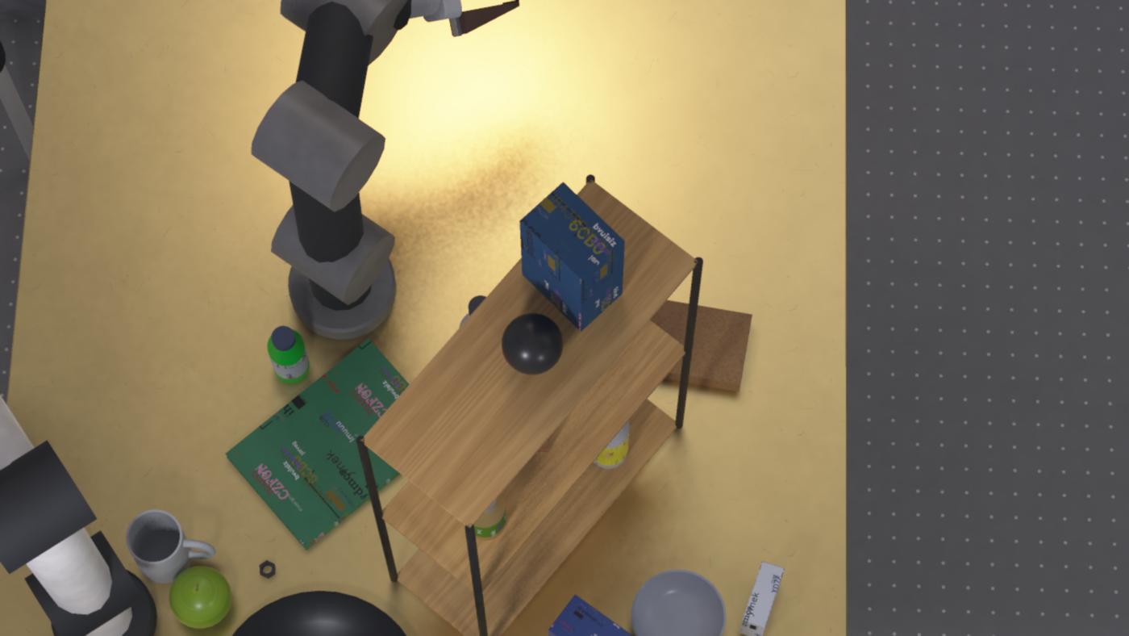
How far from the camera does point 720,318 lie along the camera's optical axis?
3800 mm

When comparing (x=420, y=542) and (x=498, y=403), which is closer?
(x=498, y=403)

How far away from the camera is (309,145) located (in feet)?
10.970

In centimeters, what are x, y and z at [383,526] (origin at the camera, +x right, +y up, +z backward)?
(-21.5, -24.8, -345.9)

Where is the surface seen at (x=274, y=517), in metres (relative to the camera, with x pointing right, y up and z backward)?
(-0.373, -0.257, -3.747)

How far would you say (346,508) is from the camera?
373.5 centimetres

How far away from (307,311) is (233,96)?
1.115 ft

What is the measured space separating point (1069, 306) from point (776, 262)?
104.5cm

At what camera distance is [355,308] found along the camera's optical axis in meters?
3.802

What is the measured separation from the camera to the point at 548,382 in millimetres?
3151

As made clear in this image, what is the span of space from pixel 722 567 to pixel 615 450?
0.208 metres

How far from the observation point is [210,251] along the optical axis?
3.865m

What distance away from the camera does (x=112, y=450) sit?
12.391 feet

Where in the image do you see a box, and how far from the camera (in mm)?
[572, 256], 3020 mm

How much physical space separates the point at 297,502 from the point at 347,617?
0.165 meters

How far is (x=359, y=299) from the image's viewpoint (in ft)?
12.417

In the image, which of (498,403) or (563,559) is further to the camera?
(563,559)

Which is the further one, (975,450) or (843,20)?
(975,450)
